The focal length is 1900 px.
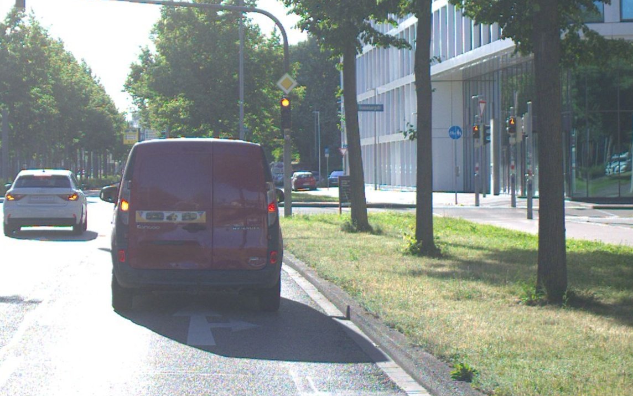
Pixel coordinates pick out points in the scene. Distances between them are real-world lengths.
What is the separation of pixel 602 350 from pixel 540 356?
0.66m

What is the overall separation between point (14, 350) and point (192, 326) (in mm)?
2594

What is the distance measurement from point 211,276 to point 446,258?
7.46m

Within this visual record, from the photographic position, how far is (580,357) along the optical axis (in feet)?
42.8

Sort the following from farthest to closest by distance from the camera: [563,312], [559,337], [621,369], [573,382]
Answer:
[563,312]
[559,337]
[621,369]
[573,382]

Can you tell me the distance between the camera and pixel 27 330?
16142mm

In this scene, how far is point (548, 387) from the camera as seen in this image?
11337mm

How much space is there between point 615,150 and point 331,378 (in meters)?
67.6

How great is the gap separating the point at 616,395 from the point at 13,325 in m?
7.36

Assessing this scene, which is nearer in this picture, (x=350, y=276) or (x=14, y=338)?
(x=14, y=338)

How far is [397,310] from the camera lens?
17107mm

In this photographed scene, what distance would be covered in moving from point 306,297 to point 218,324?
11.8 ft

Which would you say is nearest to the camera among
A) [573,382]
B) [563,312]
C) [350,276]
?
[573,382]

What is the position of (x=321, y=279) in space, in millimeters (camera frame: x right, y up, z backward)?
(66, -1005, -23421)

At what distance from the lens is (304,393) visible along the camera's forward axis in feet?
40.6

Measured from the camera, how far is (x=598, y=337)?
14.4m

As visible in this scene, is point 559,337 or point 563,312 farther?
point 563,312

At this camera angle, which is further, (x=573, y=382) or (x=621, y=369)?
(x=621, y=369)

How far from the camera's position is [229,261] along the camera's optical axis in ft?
61.7

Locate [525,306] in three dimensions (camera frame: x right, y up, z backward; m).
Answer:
(1.96, -1.00, -17.77)

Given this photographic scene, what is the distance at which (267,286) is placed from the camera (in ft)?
63.4

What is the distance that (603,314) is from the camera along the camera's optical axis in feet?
55.8

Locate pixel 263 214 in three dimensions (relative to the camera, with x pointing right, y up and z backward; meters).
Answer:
(-0.53, -0.16, -18.82)
